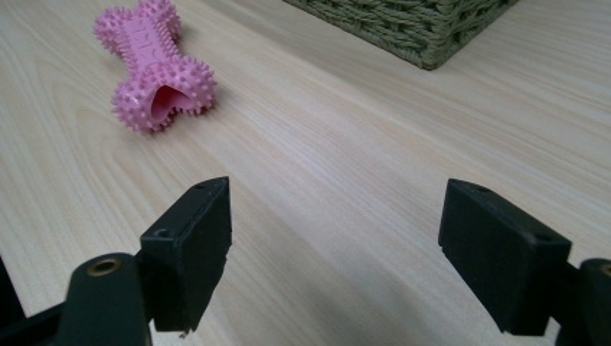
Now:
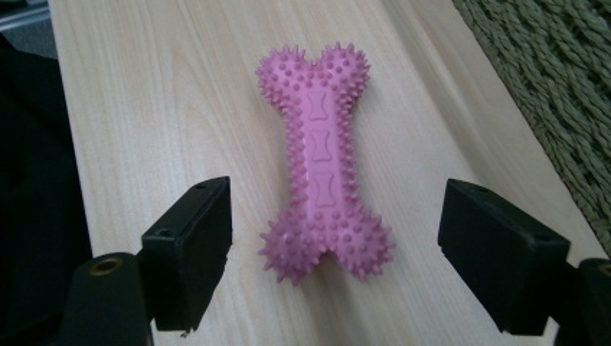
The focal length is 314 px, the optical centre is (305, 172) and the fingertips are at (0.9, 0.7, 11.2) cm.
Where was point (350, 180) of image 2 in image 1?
[170, 50]
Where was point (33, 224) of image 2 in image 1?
out of view
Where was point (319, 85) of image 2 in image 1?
[137, 17]
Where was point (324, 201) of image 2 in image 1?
[151, 61]
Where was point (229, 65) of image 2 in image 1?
[82, 52]
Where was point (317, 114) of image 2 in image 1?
[138, 28]
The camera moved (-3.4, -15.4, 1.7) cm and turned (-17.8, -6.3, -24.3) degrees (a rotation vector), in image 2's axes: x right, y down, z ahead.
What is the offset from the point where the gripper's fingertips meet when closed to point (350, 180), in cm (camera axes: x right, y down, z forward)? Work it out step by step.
Match in image 1: (170, 50)
Lens distortion: small
Corrected for the turn = (170, 50) rotated by (17.8, 6.3, 24.3) degrees = (279, -123)
Shift in y = -123 - 180 = -303 px
Pixels from centre = -123 - 172 = -295 px
Depth = (focal length * move down - pixels from centre * move ahead) / shift = (314 * (-15.4) - (-295) * 1.7) / (-303) = (-4835.6 - (-501.5)) / (-303) = -4334.1 / (-303) = 14.3 cm
Right of the camera = (x - centre x) * depth / focal length = (350 - 305) * 14.3 / 314 = 2.0 cm
Down from the camera = (y - centre y) * depth / focal length = (180 - 172) * 14.3 / 314 = 0.4 cm
Offset = (right, down, depth) - fingertips = (2.0, 0.4, 14.3) - (0.9, 0.7, 11.2) = (1.1, -0.3, 3.1) cm
Between the fingers? no
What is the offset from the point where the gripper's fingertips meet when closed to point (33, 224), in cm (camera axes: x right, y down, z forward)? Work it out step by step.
Match in image 1: out of view, so can't triangulate
Depth: about 21.7 cm
Right of the camera = (x - centre x) * depth / focal length = (33 - 305) * 21.7 / 314 = -18.8 cm
Down from the camera = (y - centre y) * depth / focal length = (224 - 172) * 21.7 / 314 = 3.6 cm
Offset = (right, down, depth) - fingertips = (-18.8, 3.6, 21.7) - (0.9, 0.7, 11.2) = (-19.7, 2.9, 10.5) cm
Between the fingers? no
